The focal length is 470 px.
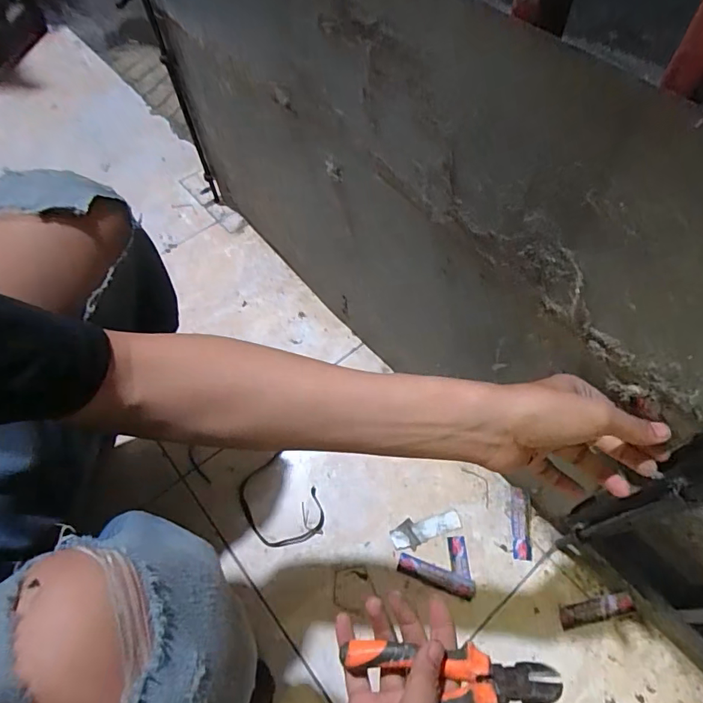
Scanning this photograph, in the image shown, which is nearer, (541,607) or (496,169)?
(496,169)

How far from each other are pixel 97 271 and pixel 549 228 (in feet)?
1.18

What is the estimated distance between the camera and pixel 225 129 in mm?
677

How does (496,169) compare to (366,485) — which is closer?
(496,169)

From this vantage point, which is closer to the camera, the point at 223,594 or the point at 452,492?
the point at 223,594

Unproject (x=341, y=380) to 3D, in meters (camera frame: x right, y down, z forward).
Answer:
(-0.007, 0.020, 0.335)

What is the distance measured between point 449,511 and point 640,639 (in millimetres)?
261

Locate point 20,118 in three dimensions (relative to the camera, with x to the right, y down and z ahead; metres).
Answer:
(-0.769, -0.542, 1.092)

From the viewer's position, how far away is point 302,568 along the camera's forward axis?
61.7 centimetres

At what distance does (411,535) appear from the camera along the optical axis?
632 millimetres

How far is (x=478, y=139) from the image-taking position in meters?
0.33

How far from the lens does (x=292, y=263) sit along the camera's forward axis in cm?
82.2

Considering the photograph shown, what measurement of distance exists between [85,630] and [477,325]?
0.39 metres

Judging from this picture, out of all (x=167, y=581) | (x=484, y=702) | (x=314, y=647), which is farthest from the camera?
(x=314, y=647)

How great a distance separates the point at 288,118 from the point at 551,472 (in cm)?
45.6

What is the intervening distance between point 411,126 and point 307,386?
22.7 cm

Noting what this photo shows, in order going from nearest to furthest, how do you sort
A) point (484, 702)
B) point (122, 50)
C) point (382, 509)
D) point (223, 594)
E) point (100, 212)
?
point (223, 594), point (484, 702), point (100, 212), point (382, 509), point (122, 50)

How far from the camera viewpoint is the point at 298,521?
642mm

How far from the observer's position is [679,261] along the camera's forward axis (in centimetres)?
26.8

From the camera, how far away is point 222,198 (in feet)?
3.09

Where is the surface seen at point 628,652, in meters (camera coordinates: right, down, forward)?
(0.329, 0.358, 0.559)

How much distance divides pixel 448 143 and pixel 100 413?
1.036ft

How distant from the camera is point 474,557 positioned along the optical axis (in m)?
0.62
